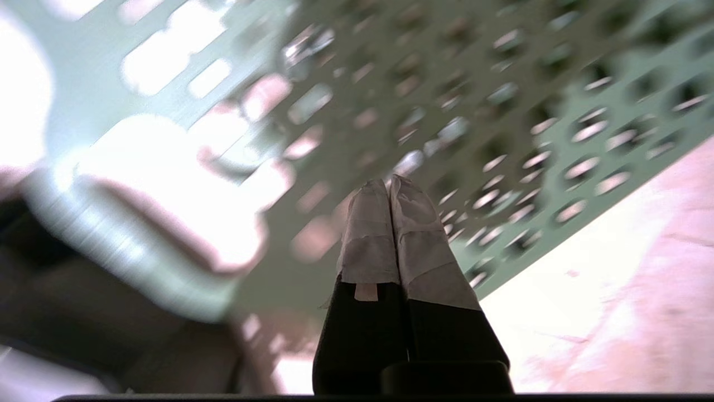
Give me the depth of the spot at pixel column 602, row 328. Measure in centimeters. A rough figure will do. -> That's 54 cm.
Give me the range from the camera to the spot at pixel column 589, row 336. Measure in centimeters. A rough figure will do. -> 54 cm from the camera.
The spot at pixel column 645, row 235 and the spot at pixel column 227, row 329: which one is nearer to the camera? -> The spot at pixel column 645, row 235 is closest.
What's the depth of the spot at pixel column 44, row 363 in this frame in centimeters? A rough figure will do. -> 31 cm from the camera.
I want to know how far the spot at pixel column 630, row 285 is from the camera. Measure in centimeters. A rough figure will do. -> Roughly 50 cm.
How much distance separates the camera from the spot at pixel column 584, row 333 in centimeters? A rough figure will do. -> Approximately 54 cm.
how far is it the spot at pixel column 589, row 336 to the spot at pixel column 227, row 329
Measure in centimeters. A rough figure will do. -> The distance is about 56 cm.
